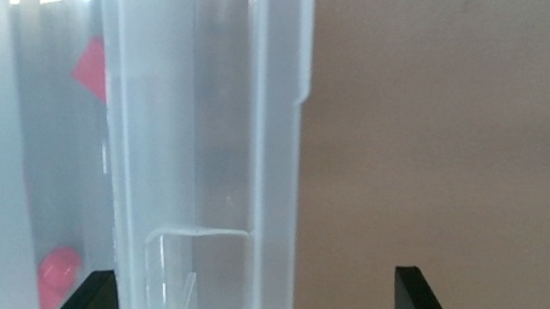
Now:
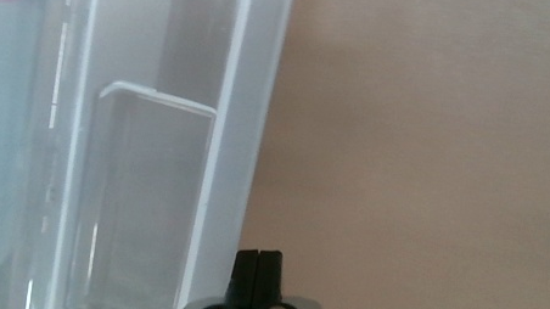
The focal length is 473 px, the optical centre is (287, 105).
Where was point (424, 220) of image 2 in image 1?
out of view
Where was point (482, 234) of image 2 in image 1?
out of view
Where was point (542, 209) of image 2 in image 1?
out of view
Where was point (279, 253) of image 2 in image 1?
on the gripper
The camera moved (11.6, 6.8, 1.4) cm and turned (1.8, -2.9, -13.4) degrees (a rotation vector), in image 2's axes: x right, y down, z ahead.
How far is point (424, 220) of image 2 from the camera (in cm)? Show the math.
Match in image 1: out of view, so can't triangulate
Depth ≈ 31.7 cm
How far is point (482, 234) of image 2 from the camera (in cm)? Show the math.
Match in image 1: out of view, so can't triangulate
Depth ≈ 31.2 cm
